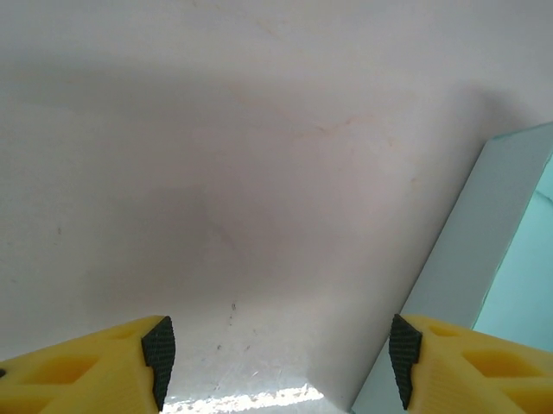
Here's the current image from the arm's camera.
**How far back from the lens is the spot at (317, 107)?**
5.7 inches.

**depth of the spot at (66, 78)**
4.6 inches.

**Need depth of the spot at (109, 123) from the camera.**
4.7 inches.

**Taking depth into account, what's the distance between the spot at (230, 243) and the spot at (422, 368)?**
3.1 inches.

